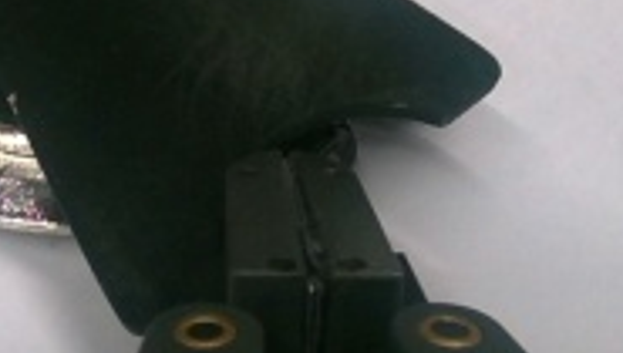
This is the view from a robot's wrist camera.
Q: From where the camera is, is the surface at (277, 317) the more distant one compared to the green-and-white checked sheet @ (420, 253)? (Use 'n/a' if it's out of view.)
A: n/a
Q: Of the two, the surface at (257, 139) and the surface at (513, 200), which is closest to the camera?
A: the surface at (257, 139)
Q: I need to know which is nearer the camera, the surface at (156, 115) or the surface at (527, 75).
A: the surface at (156, 115)
